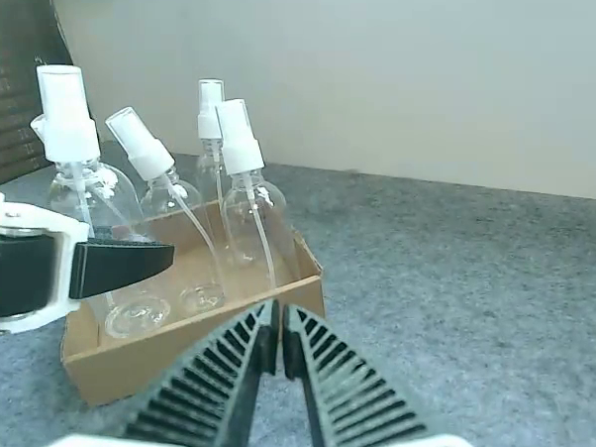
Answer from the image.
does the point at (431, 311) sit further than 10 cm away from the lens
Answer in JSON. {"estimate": true}
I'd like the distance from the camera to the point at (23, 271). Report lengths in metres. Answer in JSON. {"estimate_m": 0.160}
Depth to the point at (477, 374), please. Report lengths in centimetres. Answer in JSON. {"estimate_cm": 24.9}
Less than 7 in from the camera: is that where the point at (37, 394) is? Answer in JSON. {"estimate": false}
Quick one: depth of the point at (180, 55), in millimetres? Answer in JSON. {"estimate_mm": 552}
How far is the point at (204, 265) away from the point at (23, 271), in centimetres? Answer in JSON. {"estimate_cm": 21.9}
